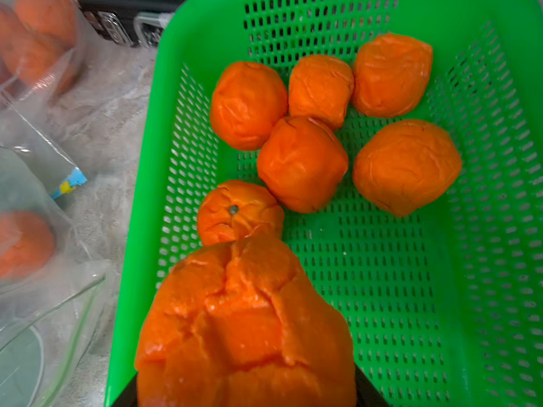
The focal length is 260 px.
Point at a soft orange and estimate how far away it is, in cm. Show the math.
Pixel: (246, 356)
Endpoints: (138, 343), (352, 343)
Apparent size = 352 - 138 = 214 px
Real size ≈ 5.8 cm
Depth = focal length · real size / apparent size = 260 · 5.8 / 214 = 7.0 cm
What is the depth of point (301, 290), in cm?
7.6
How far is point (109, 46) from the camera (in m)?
0.368
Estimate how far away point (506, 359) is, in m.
0.168
